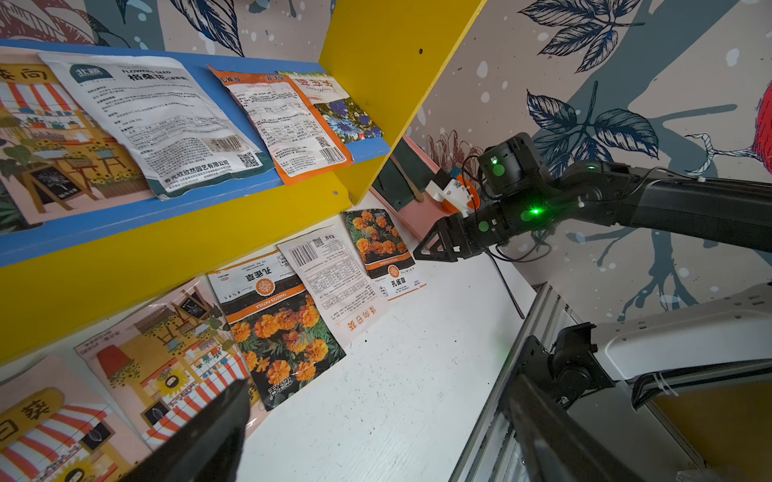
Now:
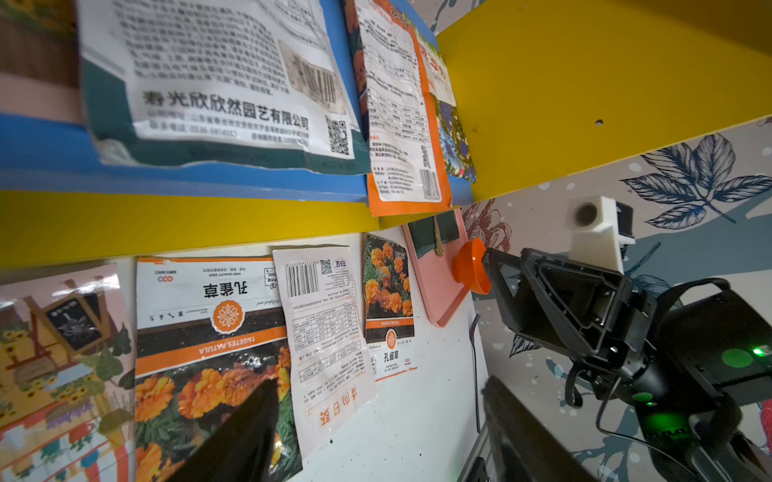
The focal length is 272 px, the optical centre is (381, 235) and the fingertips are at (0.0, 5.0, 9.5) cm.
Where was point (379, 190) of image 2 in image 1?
[287, 172]
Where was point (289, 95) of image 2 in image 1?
[213, 155]
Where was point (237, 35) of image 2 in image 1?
[183, 147]
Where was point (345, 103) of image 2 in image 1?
[247, 144]
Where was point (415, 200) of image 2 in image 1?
[319, 168]
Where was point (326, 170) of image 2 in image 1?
[246, 176]
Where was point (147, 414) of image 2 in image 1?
[241, 339]
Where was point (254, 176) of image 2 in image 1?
[212, 190]
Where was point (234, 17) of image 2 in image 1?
[180, 142]
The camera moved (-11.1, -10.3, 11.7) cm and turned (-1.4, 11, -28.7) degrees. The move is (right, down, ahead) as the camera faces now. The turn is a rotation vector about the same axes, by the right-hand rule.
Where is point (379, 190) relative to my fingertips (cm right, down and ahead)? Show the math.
Same point in image 1: (287, 172)
Lens distortion: small
Corrected for the turn = (287, 172) rotated by (1.4, -11, 28.7) degrees = (274, 106)
Disparity in x = 274 − 379 = -105 px
Pixels from centre = 274 − 381 = -107 px
Depth = (focal length × move right − pixels from centre × move ahead) ÷ disparity = (272 × (-11.1) − (-107) × 11.7) ÷ (-105) = (-3019.2 − (-1251.9)) ÷ (-105) = -1767.3 ÷ (-105) = 16.8 cm
Right of the camera ≈ -0.1 cm
Down from the camera ≈ -2.6 cm
Offset = (right, down, depth) − fingertips = (-0.1, -2.6, 16.8) − (0.0, 5.0, 9.5) = (-0.1, -7.6, 7.3) cm
Between the fingers? no
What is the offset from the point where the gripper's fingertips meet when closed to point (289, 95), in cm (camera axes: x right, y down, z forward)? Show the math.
Same point in image 1: (213, 155)
Lens distortion: small
Corrected for the turn = (213, 155) rotated by (1.4, -11, 28.7) degrees = (204, 41)
Disparity in x = 204 − 289 = -85 px
Pixels from centre = 204 − 381 = -177 px
Depth = (focal length × move right − pixels from centre × move ahead) ÷ disparity = (272 × (-11.1) − (-177) × 11.7) ÷ (-85) = (-3019.2 − (-2070.9)) ÷ (-85) = -948.3 ÷ (-85) = 11.2 cm
Right of the camera ≈ -3.8 cm
Down from the camera ≈ -5.4 cm
Offset = (right, down, depth) − fingertips = (-3.8, -5.4, 11.2) − (0.0, 5.0, 9.5) = (-3.8, -10.4, 1.7) cm
Between the fingers? no
